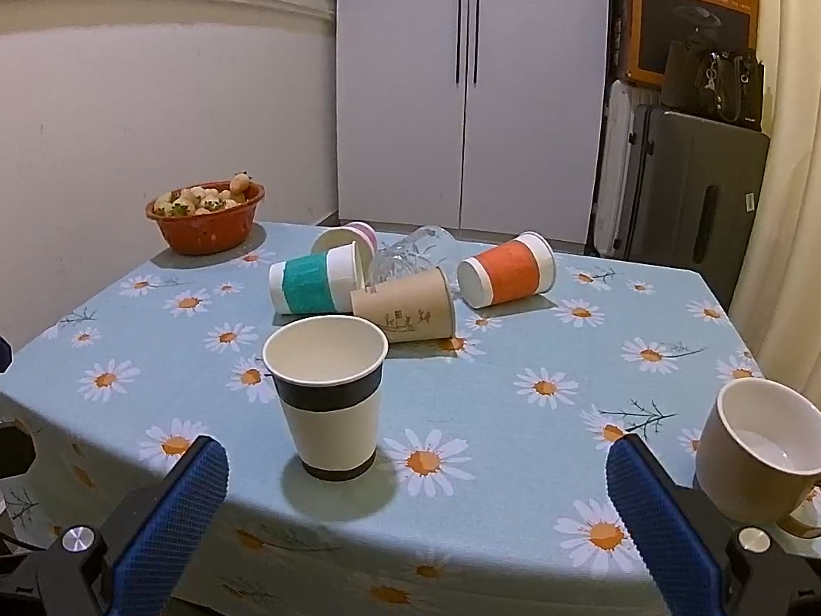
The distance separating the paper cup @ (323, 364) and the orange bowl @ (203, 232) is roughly 16 in.
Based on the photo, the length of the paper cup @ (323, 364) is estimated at 4 in.
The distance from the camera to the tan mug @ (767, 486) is 8 in.
